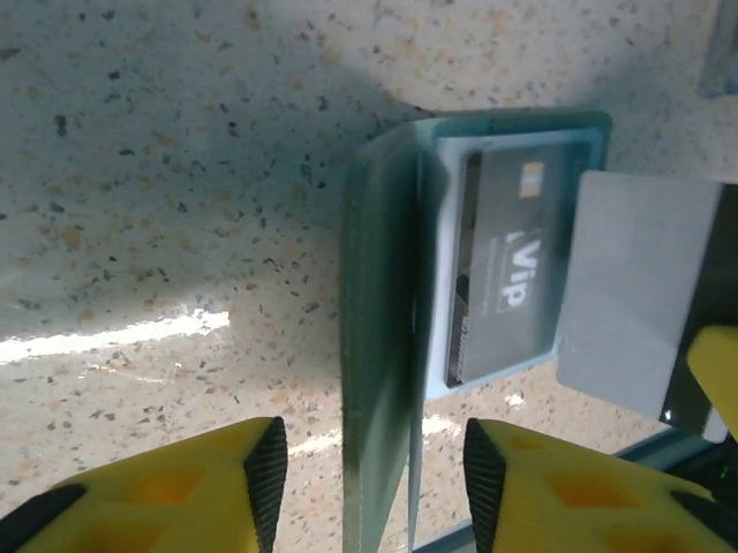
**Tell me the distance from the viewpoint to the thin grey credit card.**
140mm

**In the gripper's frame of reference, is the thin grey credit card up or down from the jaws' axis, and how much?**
2mm up

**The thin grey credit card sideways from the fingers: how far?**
83mm to the right

